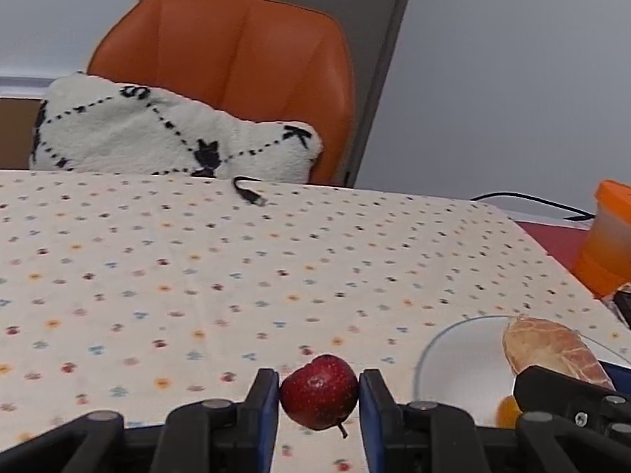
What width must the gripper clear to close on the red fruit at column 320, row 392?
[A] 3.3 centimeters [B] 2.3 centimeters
B
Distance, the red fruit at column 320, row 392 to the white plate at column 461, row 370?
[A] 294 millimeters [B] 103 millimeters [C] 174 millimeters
C
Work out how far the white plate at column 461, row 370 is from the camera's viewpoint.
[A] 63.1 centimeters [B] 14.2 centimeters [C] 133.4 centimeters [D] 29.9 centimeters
D
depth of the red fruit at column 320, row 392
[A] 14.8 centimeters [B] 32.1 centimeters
A
